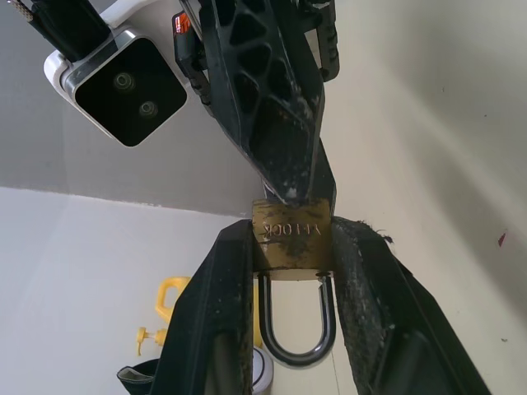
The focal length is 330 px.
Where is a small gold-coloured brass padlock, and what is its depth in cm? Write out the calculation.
Pixel: (293, 250)
Endpoints: (256, 240), (331, 239)
Size in the image = sqrt((331 - 256)^2 + (240 - 239)^2) = 75 px
Actual size ≈ 2.1 cm
Distance from the camera = focal length * actual size / size in the image = 330 * 2.1 / 75 = 9.2 cm
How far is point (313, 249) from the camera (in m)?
0.089
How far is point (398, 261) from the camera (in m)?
0.072
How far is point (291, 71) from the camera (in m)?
0.073
